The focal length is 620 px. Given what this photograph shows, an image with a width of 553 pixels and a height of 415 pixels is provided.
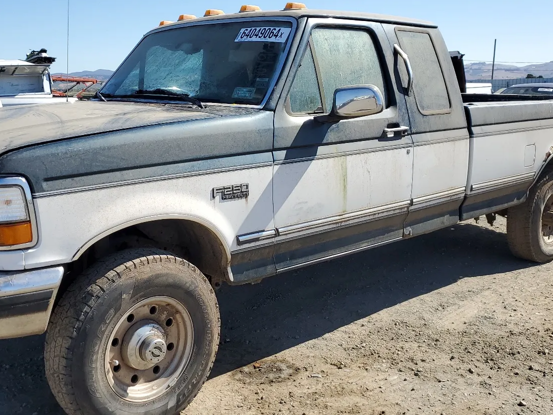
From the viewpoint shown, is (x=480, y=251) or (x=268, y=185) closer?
(x=268, y=185)

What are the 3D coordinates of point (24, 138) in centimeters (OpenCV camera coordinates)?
(-115, -31, 273)

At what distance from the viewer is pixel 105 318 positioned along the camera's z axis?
287 cm

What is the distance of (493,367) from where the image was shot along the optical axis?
4094mm

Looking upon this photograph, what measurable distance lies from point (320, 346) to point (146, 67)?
235 centimetres

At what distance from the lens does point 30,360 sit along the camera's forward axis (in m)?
3.88

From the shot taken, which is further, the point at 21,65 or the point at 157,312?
the point at 21,65

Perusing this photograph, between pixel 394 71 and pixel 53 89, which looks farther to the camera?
pixel 53 89

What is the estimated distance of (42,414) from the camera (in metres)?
3.32

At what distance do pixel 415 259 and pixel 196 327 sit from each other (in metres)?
3.59

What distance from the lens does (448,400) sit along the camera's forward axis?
3656mm

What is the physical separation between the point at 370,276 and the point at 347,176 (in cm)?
204

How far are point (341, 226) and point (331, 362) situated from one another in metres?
0.90

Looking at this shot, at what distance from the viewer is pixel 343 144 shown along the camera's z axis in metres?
3.94

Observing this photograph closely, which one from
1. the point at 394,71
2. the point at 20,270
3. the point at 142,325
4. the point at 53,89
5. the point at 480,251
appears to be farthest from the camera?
the point at 53,89

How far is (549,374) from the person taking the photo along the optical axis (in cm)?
402

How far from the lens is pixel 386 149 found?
4.24 m

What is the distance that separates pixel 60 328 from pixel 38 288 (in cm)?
27

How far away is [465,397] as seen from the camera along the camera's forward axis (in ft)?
12.1

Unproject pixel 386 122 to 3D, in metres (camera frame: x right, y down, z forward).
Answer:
(0.75, -0.58, 4.28)

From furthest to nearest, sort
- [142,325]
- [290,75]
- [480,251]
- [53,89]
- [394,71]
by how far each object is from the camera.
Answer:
1. [53,89]
2. [480,251]
3. [394,71]
4. [290,75]
5. [142,325]

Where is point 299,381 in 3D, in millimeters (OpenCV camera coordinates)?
(140, 1070, 3824)

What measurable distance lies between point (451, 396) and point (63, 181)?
253cm
